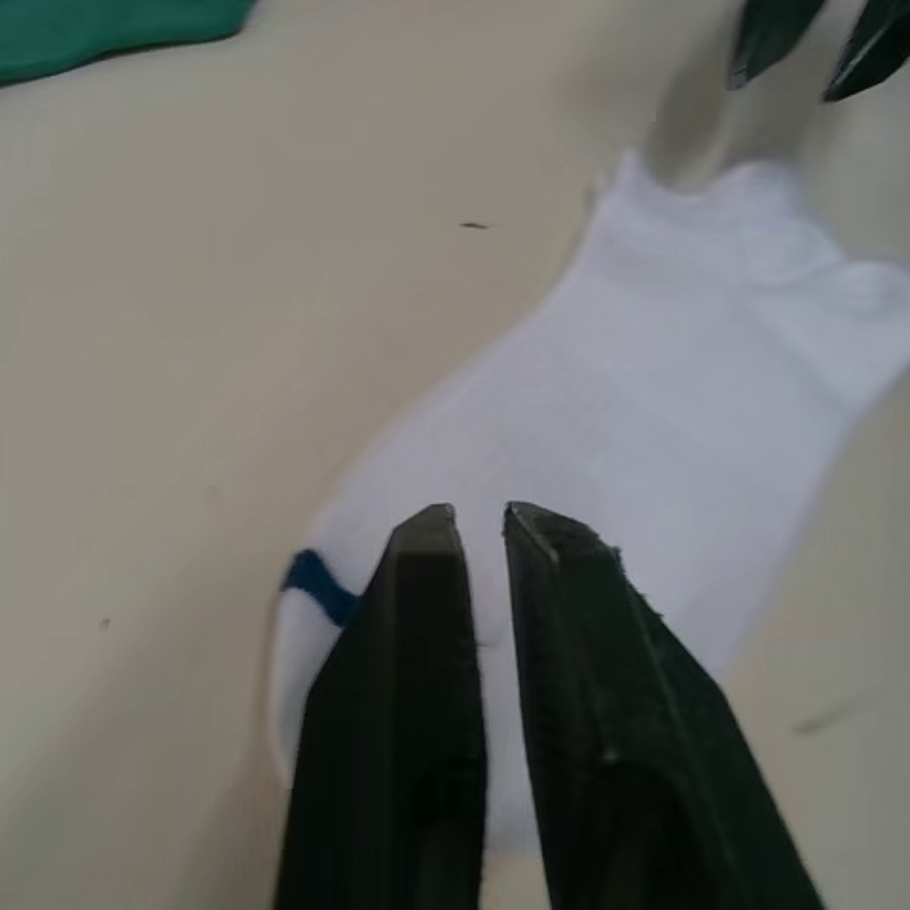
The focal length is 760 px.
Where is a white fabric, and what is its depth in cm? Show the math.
Pixel: (672, 406)
Edges: (474, 360), (759, 613)
Apparent size = √((759 - 474)² + (613 - 360)²) = 381 px
True size ≈ 8.2 cm
Distance = focal length × true size / apparent size = 760 × 8.2 / 381 = 16.4 cm
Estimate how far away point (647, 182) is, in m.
0.24
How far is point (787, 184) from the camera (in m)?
0.25
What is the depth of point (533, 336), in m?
0.19
